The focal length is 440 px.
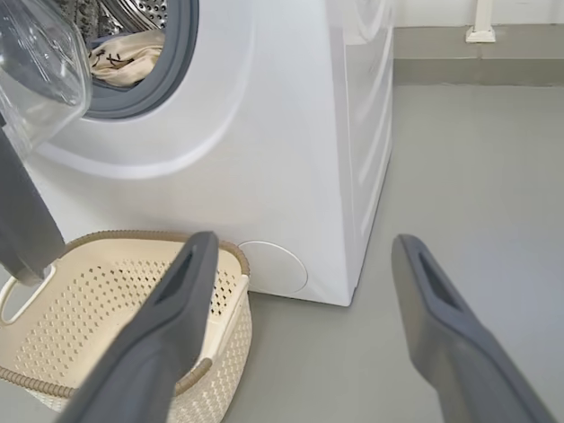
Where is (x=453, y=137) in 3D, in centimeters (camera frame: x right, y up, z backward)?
(37.3, 16.0, -94.6)

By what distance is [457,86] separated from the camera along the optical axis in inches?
44.88

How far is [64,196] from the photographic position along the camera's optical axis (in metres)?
0.635

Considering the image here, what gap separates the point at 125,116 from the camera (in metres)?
0.525

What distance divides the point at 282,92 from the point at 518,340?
427 mm

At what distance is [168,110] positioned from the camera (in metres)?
0.498

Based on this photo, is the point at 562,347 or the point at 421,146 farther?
the point at 421,146

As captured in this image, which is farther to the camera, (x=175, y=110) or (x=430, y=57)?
(x=430, y=57)

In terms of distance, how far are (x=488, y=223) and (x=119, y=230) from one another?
575mm

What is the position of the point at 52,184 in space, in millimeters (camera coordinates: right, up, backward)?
(-321, 38, -624)

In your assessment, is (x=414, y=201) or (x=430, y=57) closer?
(x=414, y=201)

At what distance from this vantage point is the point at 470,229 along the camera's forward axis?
72.1 centimetres

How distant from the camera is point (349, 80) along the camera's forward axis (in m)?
0.449

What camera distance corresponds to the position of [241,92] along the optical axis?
1.426ft

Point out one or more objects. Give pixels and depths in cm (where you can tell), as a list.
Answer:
- clothes [125,57]: 54.8 cm
- machine [299,119]: 43.0 cm
- basket [12,372]

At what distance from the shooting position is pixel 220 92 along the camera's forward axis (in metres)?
0.457

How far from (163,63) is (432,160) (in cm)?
61.4

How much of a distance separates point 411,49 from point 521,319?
2.595 ft
